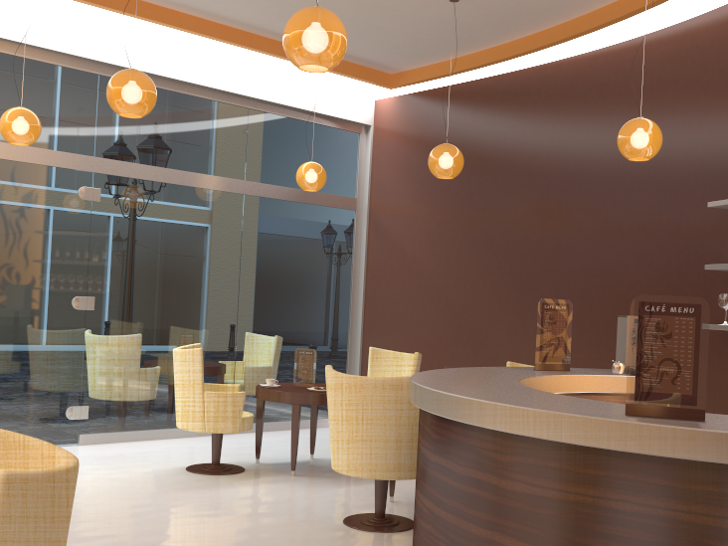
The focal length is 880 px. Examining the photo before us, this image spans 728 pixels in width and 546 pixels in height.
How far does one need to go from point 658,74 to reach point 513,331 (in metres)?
2.73

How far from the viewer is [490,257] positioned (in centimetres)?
881

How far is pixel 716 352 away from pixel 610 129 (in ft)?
7.43

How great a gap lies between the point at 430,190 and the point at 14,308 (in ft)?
14.2

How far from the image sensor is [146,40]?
841 centimetres

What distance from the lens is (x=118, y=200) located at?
834 centimetres

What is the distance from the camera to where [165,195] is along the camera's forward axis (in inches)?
341

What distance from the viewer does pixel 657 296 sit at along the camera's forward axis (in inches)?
117

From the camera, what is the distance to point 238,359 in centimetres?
922

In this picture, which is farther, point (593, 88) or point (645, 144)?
point (593, 88)

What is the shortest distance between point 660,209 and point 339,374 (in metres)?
3.20

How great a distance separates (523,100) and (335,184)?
2478 mm

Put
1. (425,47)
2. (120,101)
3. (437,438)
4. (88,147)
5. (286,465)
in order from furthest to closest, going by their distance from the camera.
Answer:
(425,47)
(88,147)
(286,465)
(120,101)
(437,438)

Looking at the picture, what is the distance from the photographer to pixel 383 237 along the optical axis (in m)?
10.1

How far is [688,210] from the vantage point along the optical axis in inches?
267

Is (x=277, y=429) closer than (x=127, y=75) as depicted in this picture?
No

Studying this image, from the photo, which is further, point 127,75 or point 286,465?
point 286,465

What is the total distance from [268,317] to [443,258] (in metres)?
1.98

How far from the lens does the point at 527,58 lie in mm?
8532

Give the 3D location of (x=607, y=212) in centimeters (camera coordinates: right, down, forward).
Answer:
(211, -53, 762)

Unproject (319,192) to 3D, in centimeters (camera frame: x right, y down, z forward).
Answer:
(-49, -90, 991)

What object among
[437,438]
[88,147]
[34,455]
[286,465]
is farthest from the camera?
[88,147]

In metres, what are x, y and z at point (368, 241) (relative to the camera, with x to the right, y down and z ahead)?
(0.05, -0.37, 10.27)
